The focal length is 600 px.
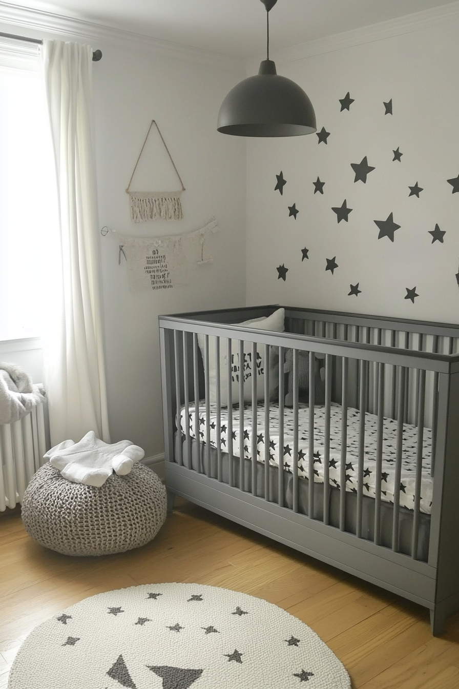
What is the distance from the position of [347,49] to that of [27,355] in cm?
210

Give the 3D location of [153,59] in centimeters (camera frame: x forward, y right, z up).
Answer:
(301, -38, 143)

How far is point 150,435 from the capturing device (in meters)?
3.26

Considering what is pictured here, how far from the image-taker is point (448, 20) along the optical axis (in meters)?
2.48

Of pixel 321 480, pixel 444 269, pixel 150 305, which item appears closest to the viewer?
pixel 321 480

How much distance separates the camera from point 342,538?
2.15m

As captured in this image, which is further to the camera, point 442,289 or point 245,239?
point 245,239

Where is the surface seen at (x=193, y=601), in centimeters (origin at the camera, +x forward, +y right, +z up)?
(209, -12, -89)

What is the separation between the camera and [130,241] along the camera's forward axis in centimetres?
303

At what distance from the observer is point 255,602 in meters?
2.08

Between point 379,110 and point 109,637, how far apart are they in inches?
96.4

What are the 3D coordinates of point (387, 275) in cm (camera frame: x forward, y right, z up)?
(286, 75, 33)

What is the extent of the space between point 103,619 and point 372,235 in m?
2.03

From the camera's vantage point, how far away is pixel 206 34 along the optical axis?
9.46ft

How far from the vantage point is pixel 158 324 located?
9.95ft

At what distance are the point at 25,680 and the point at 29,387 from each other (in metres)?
1.26

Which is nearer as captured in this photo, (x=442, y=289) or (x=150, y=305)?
(x=442, y=289)

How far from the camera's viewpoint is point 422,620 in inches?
78.2

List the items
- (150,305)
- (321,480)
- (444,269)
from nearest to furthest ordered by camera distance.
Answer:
(321,480) → (444,269) → (150,305)

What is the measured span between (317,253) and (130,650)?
6.88ft

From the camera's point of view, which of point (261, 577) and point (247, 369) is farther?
point (247, 369)

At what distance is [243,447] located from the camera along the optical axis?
2.50m

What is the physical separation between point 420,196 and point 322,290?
723 millimetres
